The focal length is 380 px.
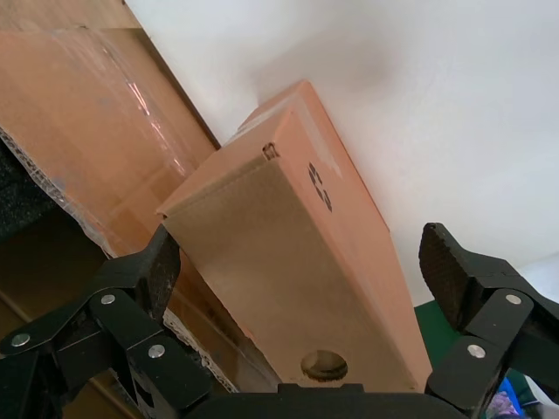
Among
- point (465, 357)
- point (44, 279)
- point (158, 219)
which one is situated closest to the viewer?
point (465, 357)

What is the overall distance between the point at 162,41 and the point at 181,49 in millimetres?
17

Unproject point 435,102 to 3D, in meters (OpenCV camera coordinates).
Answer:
(0.140, -0.096, 0.345)

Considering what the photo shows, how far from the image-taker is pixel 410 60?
1.077ft

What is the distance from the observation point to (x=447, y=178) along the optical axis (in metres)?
0.381

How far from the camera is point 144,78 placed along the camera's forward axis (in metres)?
0.302

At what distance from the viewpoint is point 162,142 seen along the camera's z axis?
0.920 ft

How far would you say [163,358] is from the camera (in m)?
0.084

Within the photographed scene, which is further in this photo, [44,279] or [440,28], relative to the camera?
[44,279]

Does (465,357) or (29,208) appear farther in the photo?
(29,208)

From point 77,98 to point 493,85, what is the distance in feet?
1.081

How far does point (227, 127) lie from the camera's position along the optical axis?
358 millimetres

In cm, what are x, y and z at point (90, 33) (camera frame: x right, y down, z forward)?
(-13.3, -12.4, 26.3)

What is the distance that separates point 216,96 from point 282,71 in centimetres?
6.4

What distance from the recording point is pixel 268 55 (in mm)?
328

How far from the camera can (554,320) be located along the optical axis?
0.332 ft

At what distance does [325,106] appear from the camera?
0.348m

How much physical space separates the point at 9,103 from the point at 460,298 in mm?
208

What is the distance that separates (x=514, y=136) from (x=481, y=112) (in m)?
0.042

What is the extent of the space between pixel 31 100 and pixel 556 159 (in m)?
0.429

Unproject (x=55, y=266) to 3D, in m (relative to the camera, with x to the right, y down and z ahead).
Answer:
(-0.276, 0.070, 0.457)

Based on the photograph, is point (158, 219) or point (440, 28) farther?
point (440, 28)

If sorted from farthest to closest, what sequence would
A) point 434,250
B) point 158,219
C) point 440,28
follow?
point 440,28 → point 158,219 → point 434,250
